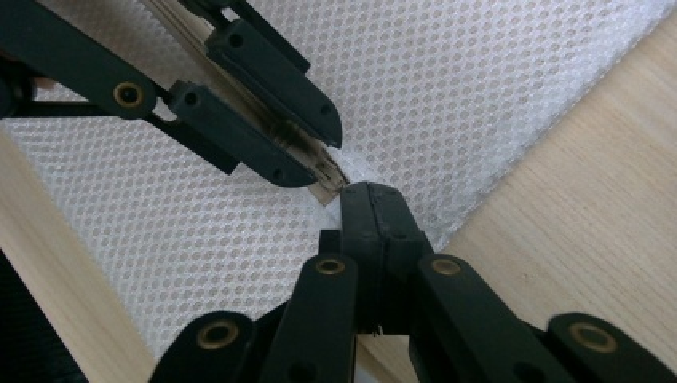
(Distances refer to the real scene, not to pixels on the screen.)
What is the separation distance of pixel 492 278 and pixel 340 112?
0.072m

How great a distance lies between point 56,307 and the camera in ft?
0.401

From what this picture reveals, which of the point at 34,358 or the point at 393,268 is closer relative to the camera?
the point at 393,268

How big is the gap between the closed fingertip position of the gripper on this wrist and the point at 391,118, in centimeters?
3.2

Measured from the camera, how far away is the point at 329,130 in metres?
0.090

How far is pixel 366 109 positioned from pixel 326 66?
2.1cm

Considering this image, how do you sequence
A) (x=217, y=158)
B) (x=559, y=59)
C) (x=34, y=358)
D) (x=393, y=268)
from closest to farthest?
(x=393, y=268) → (x=217, y=158) → (x=559, y=59) → (x=34, y=358)

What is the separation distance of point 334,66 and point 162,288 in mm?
96

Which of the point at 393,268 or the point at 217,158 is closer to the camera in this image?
the point at 393,268

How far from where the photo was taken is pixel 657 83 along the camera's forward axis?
0.350ft

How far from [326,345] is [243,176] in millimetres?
85

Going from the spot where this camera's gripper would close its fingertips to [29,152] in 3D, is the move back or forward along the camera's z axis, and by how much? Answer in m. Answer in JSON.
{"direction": "forward", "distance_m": 0.020}

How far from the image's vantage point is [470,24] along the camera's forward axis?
0.378 feet

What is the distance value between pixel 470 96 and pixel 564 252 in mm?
56

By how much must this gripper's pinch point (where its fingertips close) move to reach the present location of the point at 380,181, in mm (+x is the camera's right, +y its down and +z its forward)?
(5, -10, 0)

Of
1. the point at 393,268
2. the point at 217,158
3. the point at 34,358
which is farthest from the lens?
the point at 34,358

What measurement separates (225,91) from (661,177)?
14.1 centimetres

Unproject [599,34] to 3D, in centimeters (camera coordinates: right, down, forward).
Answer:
(8.0, -4.8, 10.6)

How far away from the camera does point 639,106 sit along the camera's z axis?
0.107 m

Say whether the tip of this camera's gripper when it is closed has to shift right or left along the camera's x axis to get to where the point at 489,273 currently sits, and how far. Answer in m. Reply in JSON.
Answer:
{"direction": "right", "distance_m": 0.037}

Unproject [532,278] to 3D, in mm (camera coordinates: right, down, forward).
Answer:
(59, 26, 104)

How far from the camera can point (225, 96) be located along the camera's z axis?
12.2 centimetres

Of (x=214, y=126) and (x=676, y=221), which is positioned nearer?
(x=214, y=126)

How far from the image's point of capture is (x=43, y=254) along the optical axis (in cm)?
12.6

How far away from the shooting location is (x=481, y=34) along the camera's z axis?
11.4 centimetres

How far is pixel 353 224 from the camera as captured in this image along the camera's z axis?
69mm

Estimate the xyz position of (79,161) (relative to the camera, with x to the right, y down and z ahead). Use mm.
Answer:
(-97, -11, 129)
